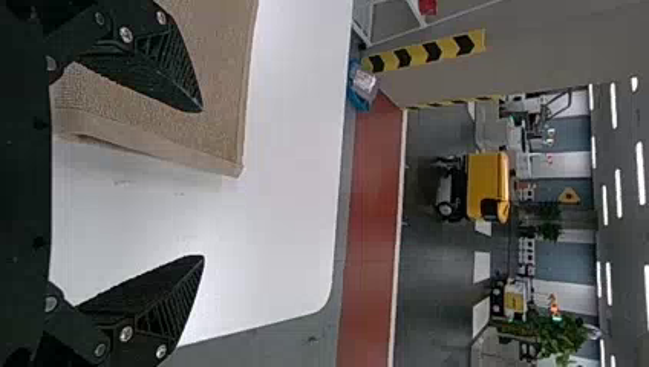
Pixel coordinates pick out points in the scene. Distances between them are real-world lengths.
<question>What's the spatial distance between the spot at <545, 230> and the spot at <634, 201>?</question>
<answer>Around 5.89 metres</answer>
<question>What's the spatial distance between the spot at <505, 332> and the spot at <253, 321>?</question>
<answer>Around 8.51 metres</answer>
<question>What's the spatial distance between the spot at <294, 272> and the spot at <360, 298>?</question>
<answer>Around 2.11 metres</answer>
<question>Is the spot at <505, 332> located more distant from the camera compared to the spot at <360, 298>? Write 1 for yes and 0 for no.</question>
<answer>1</answer>
